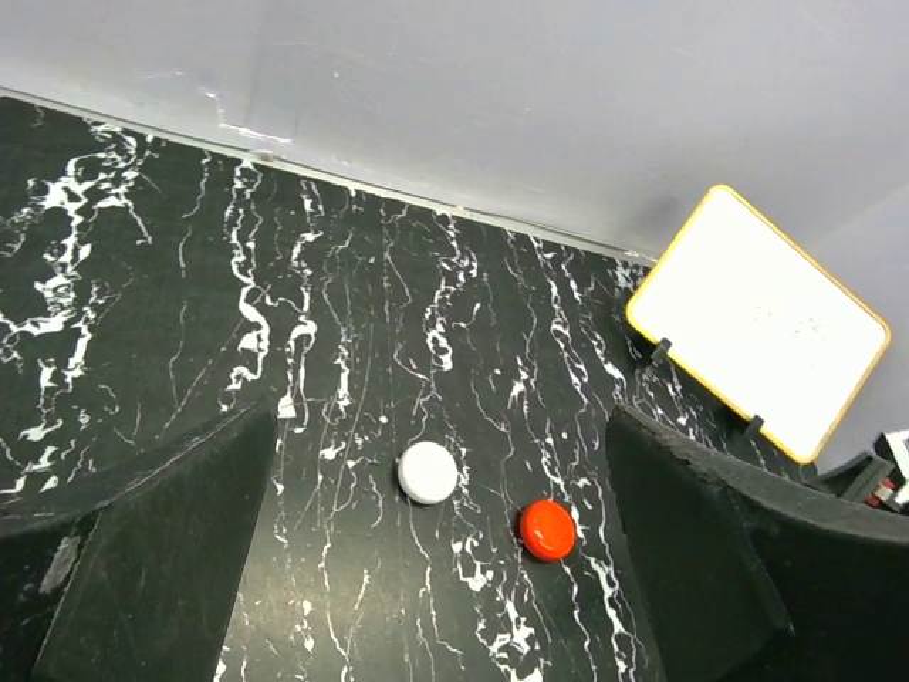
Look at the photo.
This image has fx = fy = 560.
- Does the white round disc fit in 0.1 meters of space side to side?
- Yes.
